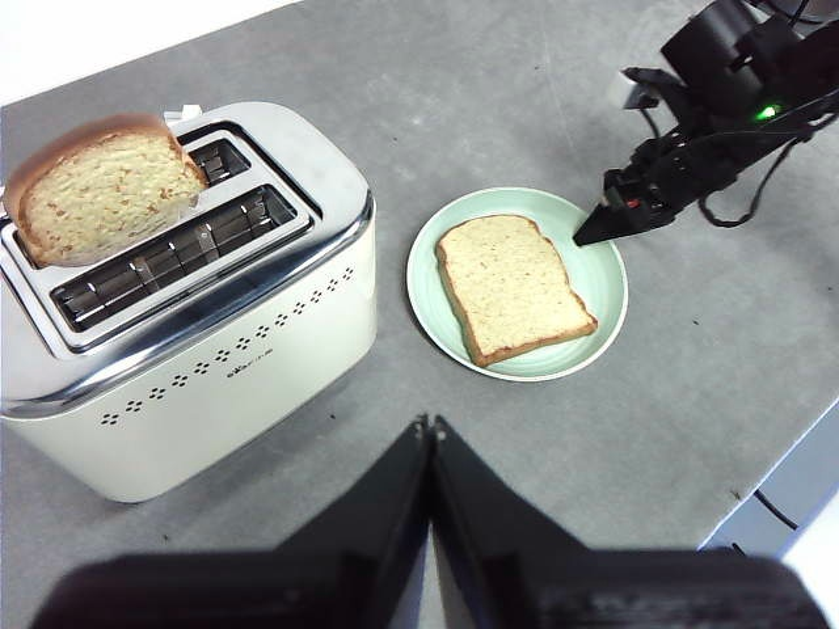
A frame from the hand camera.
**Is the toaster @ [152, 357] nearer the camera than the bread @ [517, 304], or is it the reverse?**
Closer: the toaster

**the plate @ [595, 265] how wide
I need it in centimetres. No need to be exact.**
Maybe 21 centimetres.

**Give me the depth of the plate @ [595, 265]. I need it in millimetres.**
Close to 595 millimetres.

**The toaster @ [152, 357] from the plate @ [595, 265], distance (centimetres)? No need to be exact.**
It's about 42 centimetres.

